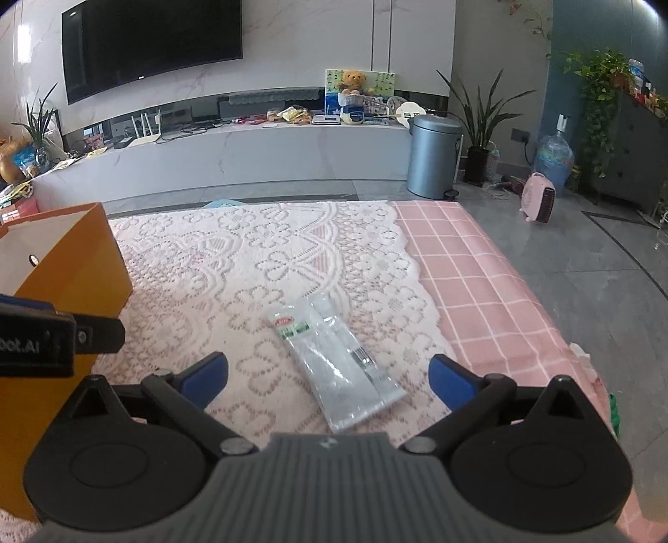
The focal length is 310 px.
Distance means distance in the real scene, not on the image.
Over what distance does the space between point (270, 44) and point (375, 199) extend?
3.431 ft

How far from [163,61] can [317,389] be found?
6.065 feet

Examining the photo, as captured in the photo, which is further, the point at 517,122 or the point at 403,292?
the point at 517,122

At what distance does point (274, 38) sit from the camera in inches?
50.91

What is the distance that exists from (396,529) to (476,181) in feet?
6.47

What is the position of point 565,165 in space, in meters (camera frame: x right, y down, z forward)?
(1.581, -0.784, 1.544)

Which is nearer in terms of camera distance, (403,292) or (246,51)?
(403,292)

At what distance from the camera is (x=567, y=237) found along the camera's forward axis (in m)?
1.26

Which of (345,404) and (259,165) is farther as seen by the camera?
(259,165)

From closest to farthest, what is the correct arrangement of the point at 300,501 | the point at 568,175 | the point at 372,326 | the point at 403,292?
the point at 300,501 → the point at 372,326 → the point at 403,292 → the point at 568,175

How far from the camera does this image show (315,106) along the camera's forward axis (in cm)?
162.5

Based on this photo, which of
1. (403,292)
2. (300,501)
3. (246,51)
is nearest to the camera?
(300,501)

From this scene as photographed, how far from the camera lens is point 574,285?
97.6cm

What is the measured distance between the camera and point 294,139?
4.800ft

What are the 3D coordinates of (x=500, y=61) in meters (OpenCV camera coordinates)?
(1.080, -1.397, 1.385)

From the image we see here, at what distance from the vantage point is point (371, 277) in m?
0.34

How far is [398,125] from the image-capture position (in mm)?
1465

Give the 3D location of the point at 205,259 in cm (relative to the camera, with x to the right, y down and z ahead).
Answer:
(-15.5, -2.9, 37.0)

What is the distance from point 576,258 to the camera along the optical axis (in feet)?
3.68

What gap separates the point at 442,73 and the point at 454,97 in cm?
16.8

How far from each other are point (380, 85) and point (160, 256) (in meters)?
1.63

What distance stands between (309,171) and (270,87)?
56.2 cm

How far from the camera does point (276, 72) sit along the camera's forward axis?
56.34 inches
